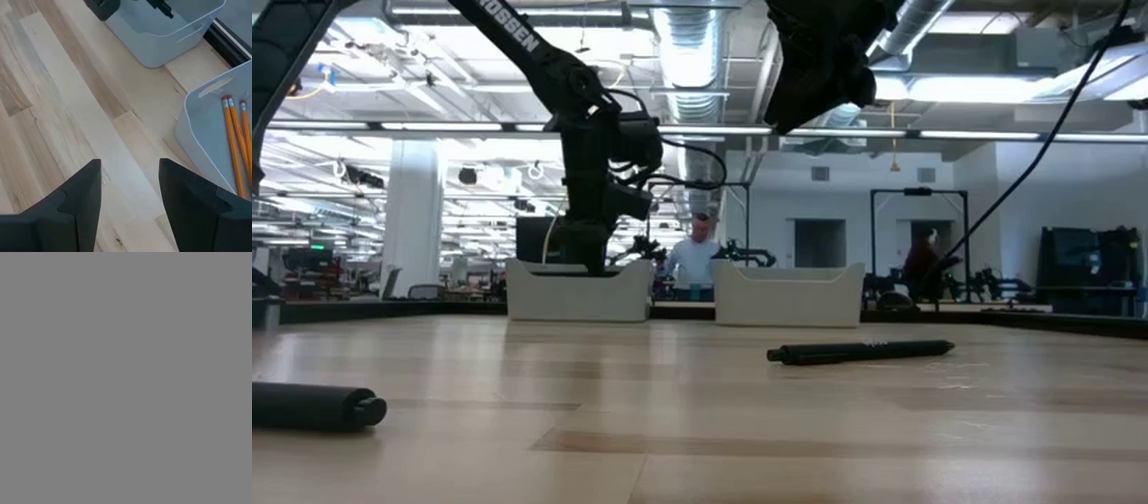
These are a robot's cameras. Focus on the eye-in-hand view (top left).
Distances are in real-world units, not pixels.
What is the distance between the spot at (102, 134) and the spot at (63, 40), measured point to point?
roughly 19.3 cm
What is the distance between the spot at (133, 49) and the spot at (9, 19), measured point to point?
roughly 24.7 cm
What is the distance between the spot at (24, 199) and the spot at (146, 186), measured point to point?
roughly 16.5 cm
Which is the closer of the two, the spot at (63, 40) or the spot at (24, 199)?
The spot at (24, 199), it seems.
